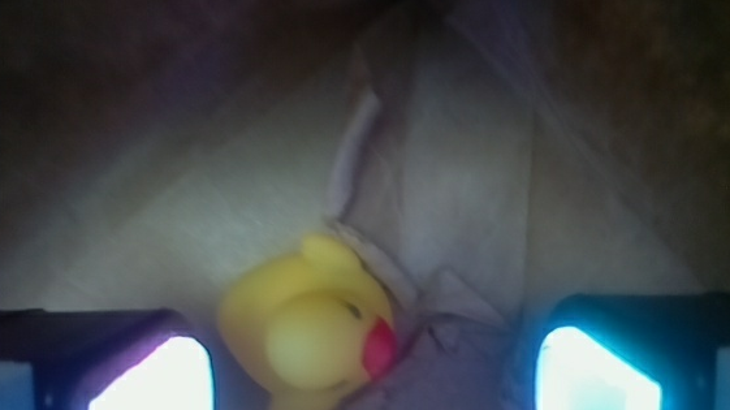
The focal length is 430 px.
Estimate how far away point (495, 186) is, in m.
0.097
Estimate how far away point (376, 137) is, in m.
0.098
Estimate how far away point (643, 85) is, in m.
0.087
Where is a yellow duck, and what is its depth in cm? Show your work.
Location: (305, 322)
Endpoints: (246, 369), (379, 285)
Apparent size = sqrt((379 - 246)**2 + (369 - 285)**2) = 157 px
Real size ~ 3.4 cm
Depth = focal length * real size / apparent size = 430 * 3.4 / 157 = 9.3 cm
